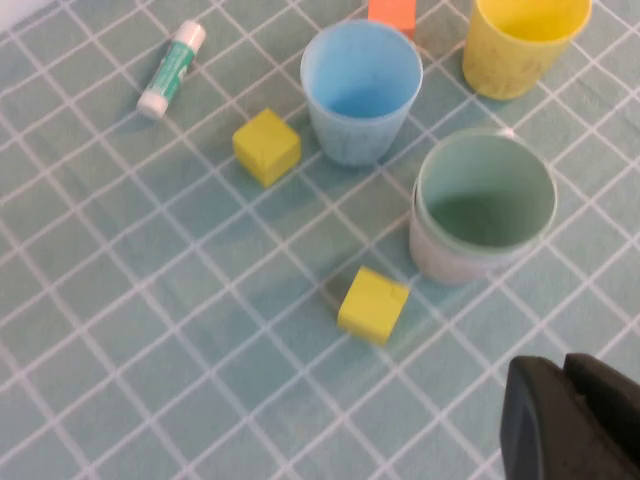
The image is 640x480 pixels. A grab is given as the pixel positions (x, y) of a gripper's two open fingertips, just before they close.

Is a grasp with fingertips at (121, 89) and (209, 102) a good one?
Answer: Yes

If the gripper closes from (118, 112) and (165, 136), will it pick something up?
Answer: No

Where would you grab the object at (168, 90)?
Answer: [[153, 67], [200, 83]]

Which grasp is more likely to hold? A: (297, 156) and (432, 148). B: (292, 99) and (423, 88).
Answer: B

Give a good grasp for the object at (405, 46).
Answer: [[292, 90], [426, 102]]

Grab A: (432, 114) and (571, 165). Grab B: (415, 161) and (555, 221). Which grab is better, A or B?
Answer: B

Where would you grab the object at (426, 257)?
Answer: [[408, 175], [545, 248]]

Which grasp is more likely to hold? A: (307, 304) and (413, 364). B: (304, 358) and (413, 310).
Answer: A

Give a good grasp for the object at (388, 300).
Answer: [[323, 314], [402, 348]]

